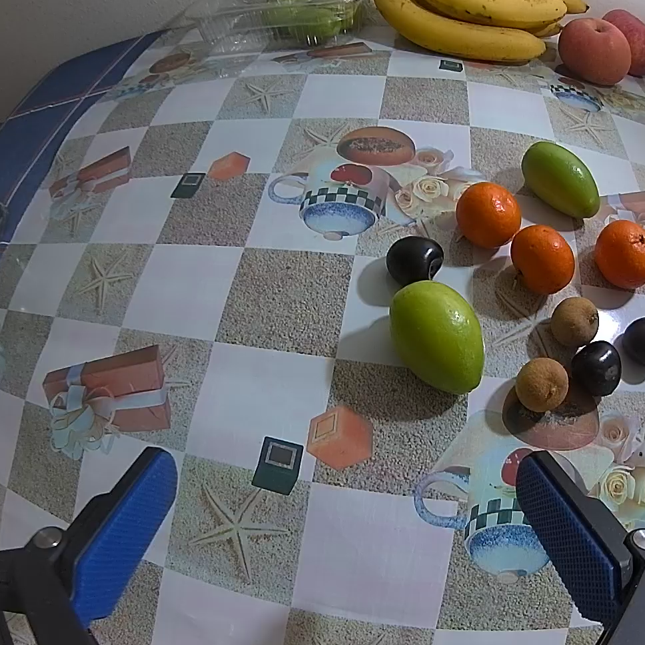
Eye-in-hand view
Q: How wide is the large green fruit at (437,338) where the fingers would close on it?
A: Best guess: 3.8 centimetres.
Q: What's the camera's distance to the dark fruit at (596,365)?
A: It's 16.5 centimetres away.
